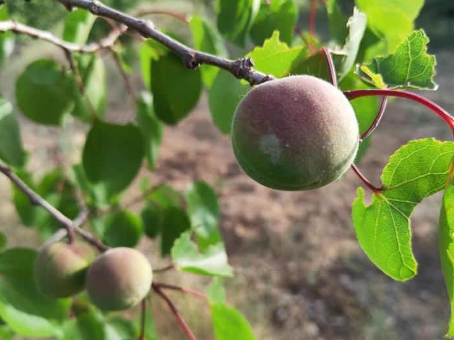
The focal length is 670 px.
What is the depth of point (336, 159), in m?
0.189
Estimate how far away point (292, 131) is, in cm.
18.4
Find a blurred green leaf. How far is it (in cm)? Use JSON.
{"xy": [21, 284], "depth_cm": 31.2}
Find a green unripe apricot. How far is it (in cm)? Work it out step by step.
Location: (295, 133)
Edge pixels: (231, 135), (357, 131)
Span in the image = sqrt((357 - 231)^2 + (135 - 131)^2) = 126 px
Actual span: about 3.5 cm
Depth = focal length * actual span / span in the image = 670 * 3.5 / 126 = 18.6 cm
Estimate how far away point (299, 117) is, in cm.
18.5
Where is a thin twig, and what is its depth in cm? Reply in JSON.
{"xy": [55, 39], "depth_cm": 29.6}
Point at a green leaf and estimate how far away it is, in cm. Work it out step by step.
Location: (399, 204)
Edge pixels: (374, 262), (430, 139)
Span in the image = sqrt((430 - 374)^2 + (262 - 139)^2) = 135 px
Actual span: about 4.4 cm
Depth = focal length * actual span / span in the image = 670 * 4.4 / 135 = 21.8 cm
